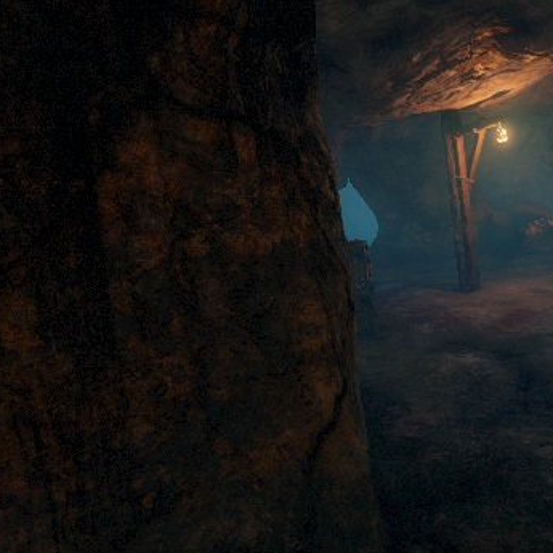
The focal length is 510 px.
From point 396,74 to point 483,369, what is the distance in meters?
5.12

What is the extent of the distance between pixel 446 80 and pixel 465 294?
567 cm

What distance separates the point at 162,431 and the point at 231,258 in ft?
4.05

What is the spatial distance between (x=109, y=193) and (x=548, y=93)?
14.0m

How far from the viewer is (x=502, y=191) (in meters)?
22.1

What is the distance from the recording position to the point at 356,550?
3.68 meters

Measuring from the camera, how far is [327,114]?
12.7 m

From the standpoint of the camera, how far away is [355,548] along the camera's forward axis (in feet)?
12.1

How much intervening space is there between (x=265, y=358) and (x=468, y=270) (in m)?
10.6

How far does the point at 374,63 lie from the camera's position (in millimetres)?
8360

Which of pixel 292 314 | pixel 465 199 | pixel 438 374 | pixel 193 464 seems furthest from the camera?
pixel 465 199

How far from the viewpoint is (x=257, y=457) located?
367 centimetres

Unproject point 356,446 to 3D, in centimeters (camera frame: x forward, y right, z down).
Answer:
(400, 61, 127)

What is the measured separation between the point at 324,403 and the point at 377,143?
1603cm

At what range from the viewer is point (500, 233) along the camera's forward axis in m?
21.0

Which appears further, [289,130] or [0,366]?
[289,130]

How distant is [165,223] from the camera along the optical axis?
335 centimetres

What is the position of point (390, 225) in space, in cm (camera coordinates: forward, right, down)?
(2139, 482, -222)

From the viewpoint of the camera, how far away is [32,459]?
10.4ft

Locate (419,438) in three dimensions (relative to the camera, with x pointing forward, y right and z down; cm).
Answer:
(548, 149, 166)

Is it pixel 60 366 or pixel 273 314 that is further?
pixel 273 314

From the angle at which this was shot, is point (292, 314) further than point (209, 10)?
Yes

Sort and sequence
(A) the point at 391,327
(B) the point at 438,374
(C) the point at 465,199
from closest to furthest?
1. (B) the point at 438,374
2. (A) the point at 391,327
3. (C) the point at 465,199
